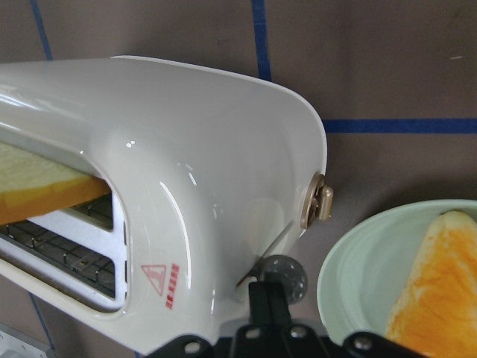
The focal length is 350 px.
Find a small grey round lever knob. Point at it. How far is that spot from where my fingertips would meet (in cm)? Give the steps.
Where the fingertips would meet: at (265, 303), depth: about 16.0 cm
Small grey round lever knob: at (287, 277), depth: about 15.2 cm
Ahead = object depth - fingertip depth = 15.2 - 16.0 = -0.8 cm
Right of the fingertips: about 0.9 cm
Down from the fingertips: about -1.5 cm
Total distance = sqrt(ahead^2 + right^2 + down^2) = sqrt((-0.8)^2 + 0.9^2 + (-1.5)^2) = 1.9 cm
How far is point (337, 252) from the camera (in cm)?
27.0
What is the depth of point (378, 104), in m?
0.238
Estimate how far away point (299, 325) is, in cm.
11.5
